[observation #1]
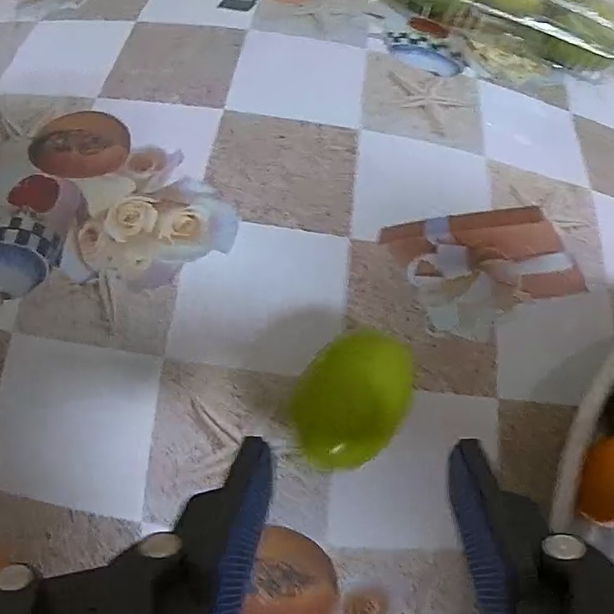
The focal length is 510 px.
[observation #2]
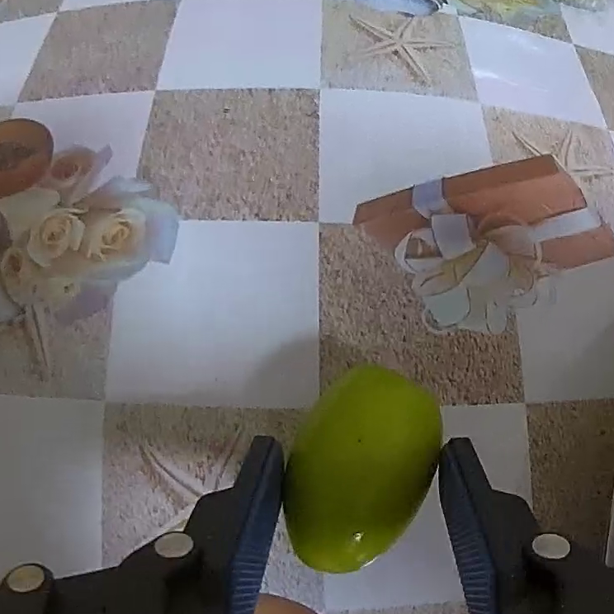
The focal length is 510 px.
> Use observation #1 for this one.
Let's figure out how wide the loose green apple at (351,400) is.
0.036 m
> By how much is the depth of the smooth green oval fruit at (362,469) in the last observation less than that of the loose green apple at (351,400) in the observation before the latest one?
0.046 m
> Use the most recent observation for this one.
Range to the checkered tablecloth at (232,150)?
0.172 m
